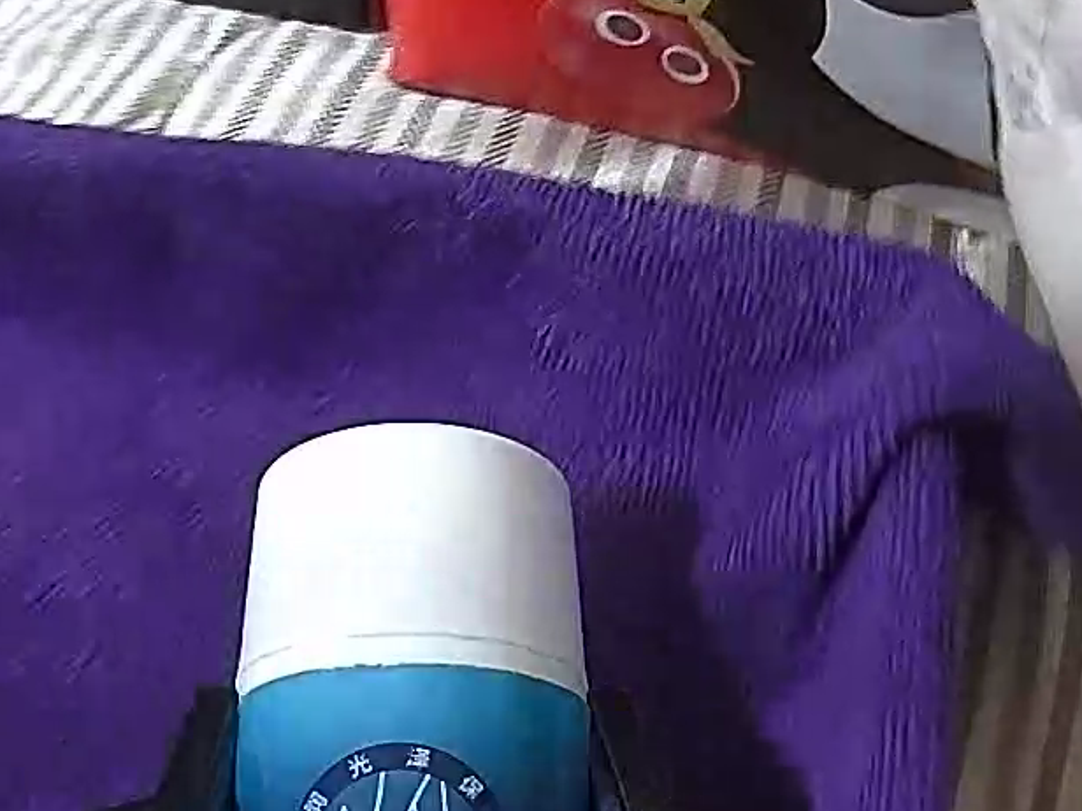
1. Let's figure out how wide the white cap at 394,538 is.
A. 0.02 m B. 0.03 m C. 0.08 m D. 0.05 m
B
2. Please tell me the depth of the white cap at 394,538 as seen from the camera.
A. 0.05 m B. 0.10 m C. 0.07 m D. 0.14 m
B
